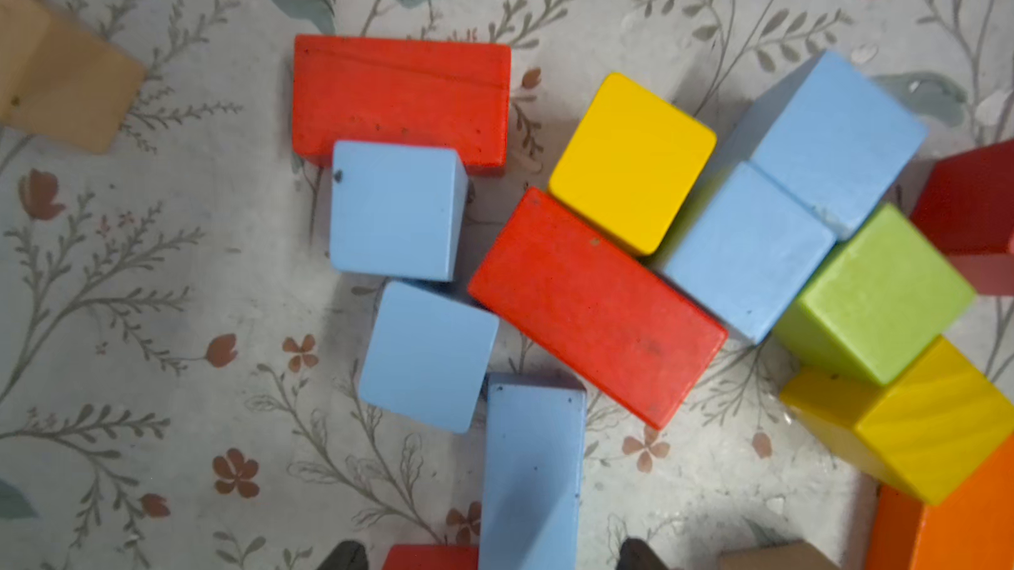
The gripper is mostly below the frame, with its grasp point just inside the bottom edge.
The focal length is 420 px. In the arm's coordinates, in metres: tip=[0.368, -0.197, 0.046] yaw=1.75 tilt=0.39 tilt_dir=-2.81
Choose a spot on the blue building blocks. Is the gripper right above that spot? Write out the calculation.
Blue building blocks: at (392, 210)
Where the gripper would land: (506, 511)
Offset right in the image ≈ -0.027 m
Offset up in the image ≈ 0.075 m
Image right, in the arm's axes = (cos(yaw), sin(yaw)) = (cos(1.75), sin(1.75)) = (-0.178, 0.984)
Image up, in the arm's axes = (-sin(yaw), cos(yaw)) = (-0.984, -0.178)
Move = offset right × image right + offset up × image up = -0.027 × (-0.178, 0.984) + 0.075 × (-0.984, -0.178) = (-0.069, -0.040) m
Goal = tip + move = (0.368, -0.197) + (-0.069, -0.040) = (0.299, -0.237) m
Distance to move = √((-0.069)² + (-0.040)²) = 0.080 m
Lined up (within 0.02 m)? 0.080 ≥ 0.02, so no
